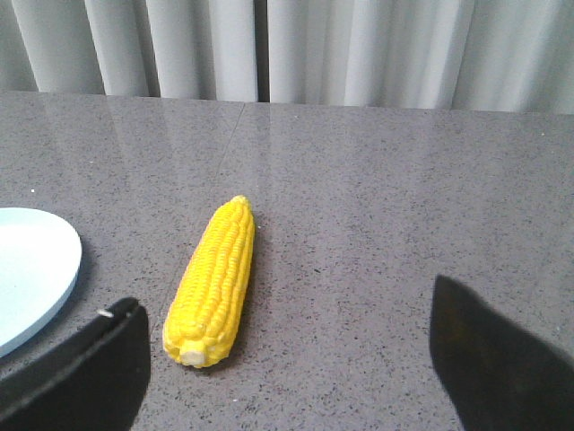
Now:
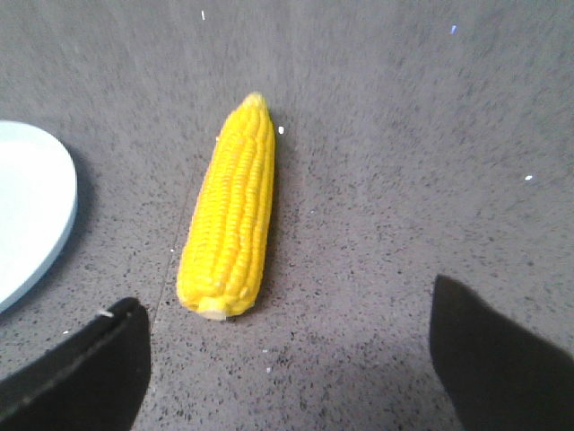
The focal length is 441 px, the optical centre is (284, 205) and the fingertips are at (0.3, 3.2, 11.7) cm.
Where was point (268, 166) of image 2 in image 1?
[248, 245]
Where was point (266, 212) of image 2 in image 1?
[244, 279]
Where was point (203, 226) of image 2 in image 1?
[190, 283]
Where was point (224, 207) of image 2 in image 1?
[210, 268]
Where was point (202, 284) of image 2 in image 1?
[186, 325]
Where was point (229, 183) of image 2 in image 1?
[215, 252]
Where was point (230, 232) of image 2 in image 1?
[214, 287]
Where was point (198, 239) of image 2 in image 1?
[185, 293]
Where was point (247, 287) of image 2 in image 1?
[224, 333]
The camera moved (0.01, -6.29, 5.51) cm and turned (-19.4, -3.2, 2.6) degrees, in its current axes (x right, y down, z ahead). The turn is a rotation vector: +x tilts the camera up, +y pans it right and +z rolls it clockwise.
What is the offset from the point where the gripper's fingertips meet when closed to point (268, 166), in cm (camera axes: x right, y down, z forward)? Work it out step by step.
Same point in image 1: (248, 245)
Lens distortion: small
Corrected for the turn = (248, 245) rotated by (19.4, 3.2, -2.6) degrees = (271, 94)
Shift in y = 94 - 166 = -72 px
Pixels from centre = 94 - 205 = -111 px
Depth = (focal length · move down - pixels from centre · move ahead) / shift = (441 · (-6.29) - (-111) · 5.51) / (-72) = (-2773.89 - (-611.61)) / (-72) = -2162.28 / (-72) = 30.0 cm
Right of the camera = (x - centre x) · depth / focal length = (268 - 284) · 30.0 / 441 = -1.1 cm
Down from the camera = (y - centre y) · depth / focal length = (166 - 205) · 30.0 / 441 = -2.7 cm
Offset = (right, down, depth) - fingertips = (-1.1, -2.7, 30.0) - (0.3, 3.2, 11.7) = (-1.4, -5.9, 18.3) cm
Would the fingertips close on that exact spot? no
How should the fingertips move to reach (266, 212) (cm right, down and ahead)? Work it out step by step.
Same point in image 1: (244, 279)
Lens distortion: small
Corrected for the turn = (244, 279) rotated by (19.4, 3.2, -2.6) degrees = (269, 129)
Shift in y = 129 - 212 = -83 px
Pixels from centre = 129 - 205 = -76 px
Depth = (focal length · move down - pixels from centre · move ahead) / shift = (441 · (-6.29) - (-76) · 5.51) / (-83) = (-2773.89 - (-418.76)) / (-83) = -2355.13 / (-83) = 28.4 cm
Right of the camera = (x - centre x) · depth / focal length = (266 - 284) · 28.4 / 441 = -1.2 cm
Down from the camera = (y - centre y) · depth / focal length = (212 - 205) · 28.4 / 441 = 0.5 cm
Offset = (right, down, depth) - fingertips = (-1.2, 0.5, 28.4) - (0.3, 3.2, 11.7) = (-1.5, -2.7, 16.7) cm
Would the fingertips close on that exact spot? no
